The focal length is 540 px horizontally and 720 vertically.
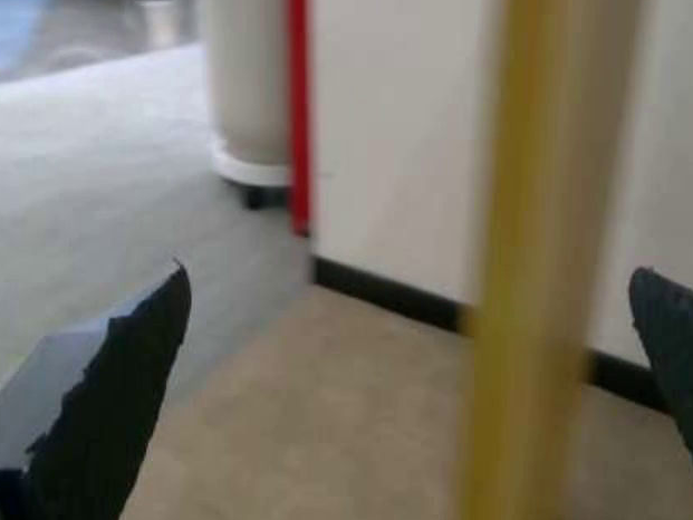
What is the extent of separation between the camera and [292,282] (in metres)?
1.19

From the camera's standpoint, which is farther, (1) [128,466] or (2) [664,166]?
(2) [664,166]

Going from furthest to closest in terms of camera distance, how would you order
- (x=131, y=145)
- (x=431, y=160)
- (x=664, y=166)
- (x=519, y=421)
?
(x=131, y=145) > (x=431, y=160) > (x=664, y=166) > (x=519, y=421)

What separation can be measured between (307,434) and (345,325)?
0.876 ft

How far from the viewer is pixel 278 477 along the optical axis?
764 mm

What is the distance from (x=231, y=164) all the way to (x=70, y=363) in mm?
1439

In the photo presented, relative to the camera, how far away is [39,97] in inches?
98.05

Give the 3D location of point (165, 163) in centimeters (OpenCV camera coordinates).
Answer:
(-59.3, -23.6, 180.9)

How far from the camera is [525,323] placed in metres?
0.23

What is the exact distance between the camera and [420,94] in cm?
94.0

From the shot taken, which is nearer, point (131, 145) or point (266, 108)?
point (266, 108)

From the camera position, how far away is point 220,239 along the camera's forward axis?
1361 millimetres

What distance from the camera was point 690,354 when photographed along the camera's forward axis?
0.10 meters

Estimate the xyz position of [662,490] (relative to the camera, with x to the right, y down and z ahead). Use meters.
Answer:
(0.444, 0.243, 0.721)

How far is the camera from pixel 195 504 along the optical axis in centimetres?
72.5

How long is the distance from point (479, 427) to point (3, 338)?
1.05 meters

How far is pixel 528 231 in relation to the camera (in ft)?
0.71

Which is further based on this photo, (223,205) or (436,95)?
(223,205)

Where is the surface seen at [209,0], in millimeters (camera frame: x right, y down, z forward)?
(-334, -475, 1353)

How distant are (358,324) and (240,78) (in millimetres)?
610

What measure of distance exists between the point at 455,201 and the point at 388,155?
14.3cm

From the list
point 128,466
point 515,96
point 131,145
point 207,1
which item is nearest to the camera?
point 128,466

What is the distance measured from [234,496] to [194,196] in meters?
0.97
